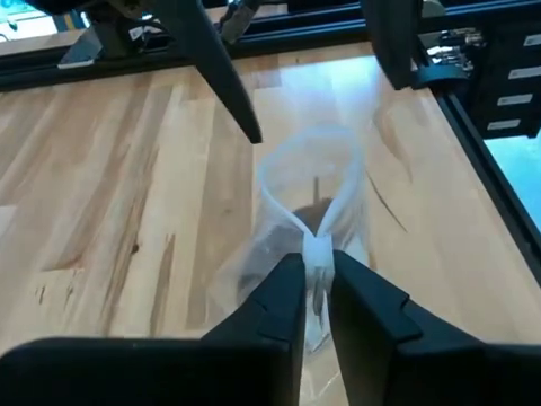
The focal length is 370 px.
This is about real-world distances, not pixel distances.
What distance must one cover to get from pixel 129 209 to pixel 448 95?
334 mm

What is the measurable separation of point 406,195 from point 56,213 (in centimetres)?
30.6

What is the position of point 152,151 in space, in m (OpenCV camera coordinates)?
(-0.120, -0.052, 0.372)

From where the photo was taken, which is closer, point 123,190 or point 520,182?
point 123,190

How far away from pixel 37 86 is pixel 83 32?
13.6 centimetres

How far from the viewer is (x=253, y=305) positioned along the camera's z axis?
0.232ft

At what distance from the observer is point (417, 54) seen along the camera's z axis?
1.425 ft

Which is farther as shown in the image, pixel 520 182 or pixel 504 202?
pixel 520 182

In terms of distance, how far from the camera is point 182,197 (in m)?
0.32

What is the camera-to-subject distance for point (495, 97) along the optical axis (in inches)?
20.32

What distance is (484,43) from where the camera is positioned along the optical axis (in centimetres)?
46.1

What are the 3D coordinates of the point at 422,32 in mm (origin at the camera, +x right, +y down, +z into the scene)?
(189, -212, 452)

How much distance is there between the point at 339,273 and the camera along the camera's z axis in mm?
88

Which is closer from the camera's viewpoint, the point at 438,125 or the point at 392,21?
the point at 392,21

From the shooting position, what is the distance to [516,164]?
54.80 inches

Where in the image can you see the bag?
(296, 230)

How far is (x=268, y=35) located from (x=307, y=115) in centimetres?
16.4

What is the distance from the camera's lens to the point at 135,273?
274mm
